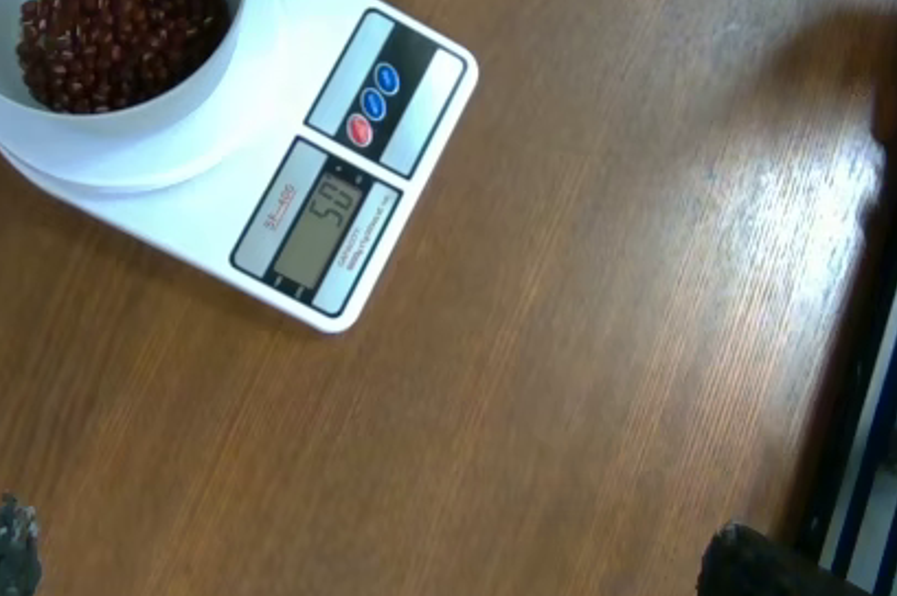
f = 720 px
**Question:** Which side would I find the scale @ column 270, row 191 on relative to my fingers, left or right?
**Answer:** Left.

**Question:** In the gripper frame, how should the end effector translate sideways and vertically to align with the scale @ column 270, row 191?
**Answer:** Left: 4.9cm and down: 2.3cm.

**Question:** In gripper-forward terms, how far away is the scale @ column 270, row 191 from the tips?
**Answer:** 24.1cm.

